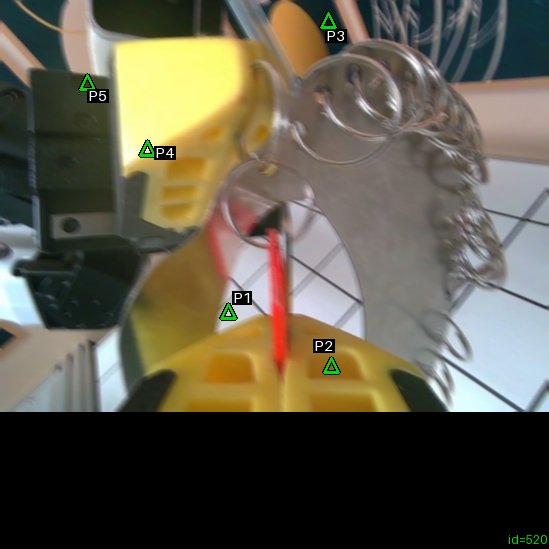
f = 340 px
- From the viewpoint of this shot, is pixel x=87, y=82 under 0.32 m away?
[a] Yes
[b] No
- [a] Yes
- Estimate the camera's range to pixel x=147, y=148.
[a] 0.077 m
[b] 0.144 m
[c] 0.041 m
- [a] 0.077 m
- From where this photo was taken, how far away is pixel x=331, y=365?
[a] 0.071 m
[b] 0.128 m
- [a] 0.071 m
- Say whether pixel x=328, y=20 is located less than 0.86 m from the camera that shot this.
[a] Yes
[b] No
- [a] Yes
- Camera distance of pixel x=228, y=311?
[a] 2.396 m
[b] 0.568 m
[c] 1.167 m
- [b] 0.568 m
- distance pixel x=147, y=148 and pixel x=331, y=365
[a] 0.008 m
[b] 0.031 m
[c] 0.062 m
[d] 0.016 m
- [c] 0.062 m
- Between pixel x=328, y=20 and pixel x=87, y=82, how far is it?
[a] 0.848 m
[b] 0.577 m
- [b] 0.577 m
